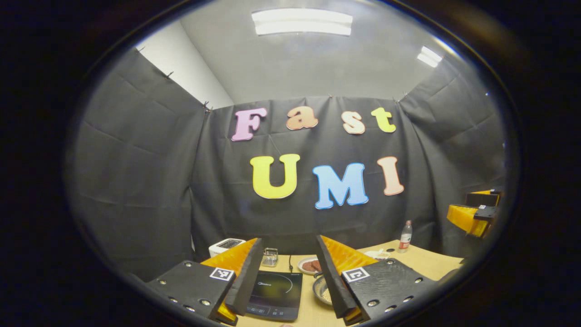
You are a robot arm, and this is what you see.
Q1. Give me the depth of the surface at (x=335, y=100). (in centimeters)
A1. About 114.5 cm.

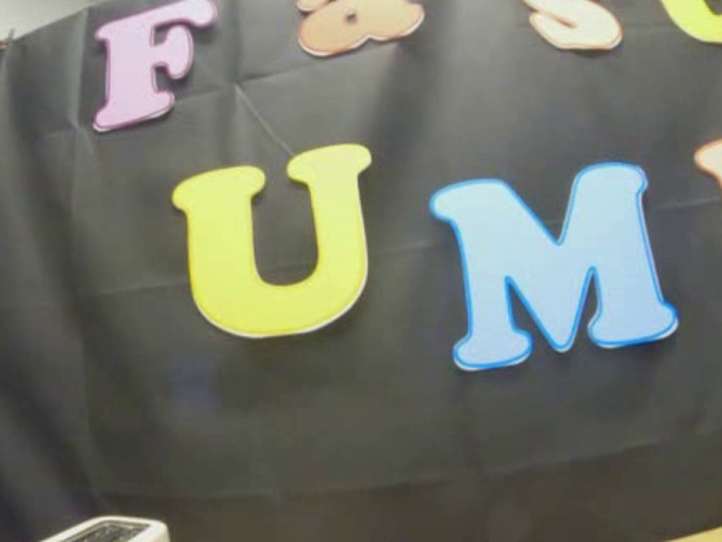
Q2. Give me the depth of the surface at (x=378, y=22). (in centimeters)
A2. About 93.2 cm.

